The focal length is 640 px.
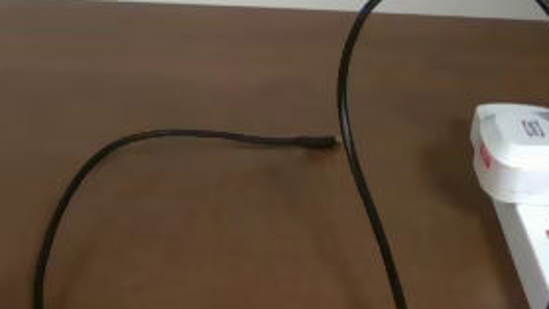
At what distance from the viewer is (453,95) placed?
0.49 m

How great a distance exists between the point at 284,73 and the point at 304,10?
0.12 metres

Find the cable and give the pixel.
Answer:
(353, 156)

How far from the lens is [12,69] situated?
0.49 metres

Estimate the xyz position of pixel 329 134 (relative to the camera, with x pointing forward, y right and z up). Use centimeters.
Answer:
(43.9, 3.7, 1.4)

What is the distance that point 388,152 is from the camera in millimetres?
425

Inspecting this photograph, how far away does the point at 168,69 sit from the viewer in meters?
0.51

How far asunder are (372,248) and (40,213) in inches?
7.36

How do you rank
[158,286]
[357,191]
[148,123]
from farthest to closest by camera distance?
[148,123] → [357,191] → [158,286]

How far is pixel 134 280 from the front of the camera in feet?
1.07

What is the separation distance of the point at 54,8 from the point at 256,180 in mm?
318

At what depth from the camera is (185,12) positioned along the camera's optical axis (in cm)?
59.2

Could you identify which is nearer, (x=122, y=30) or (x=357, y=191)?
(x=357, y=191)

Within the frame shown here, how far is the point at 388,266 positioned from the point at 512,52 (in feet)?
0.99

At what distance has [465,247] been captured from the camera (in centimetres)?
35.9

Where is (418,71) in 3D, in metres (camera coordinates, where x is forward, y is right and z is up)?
(0.519, 0.115, 0.068)

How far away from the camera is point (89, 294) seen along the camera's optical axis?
318mm

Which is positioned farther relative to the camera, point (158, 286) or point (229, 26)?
point (229, 26)
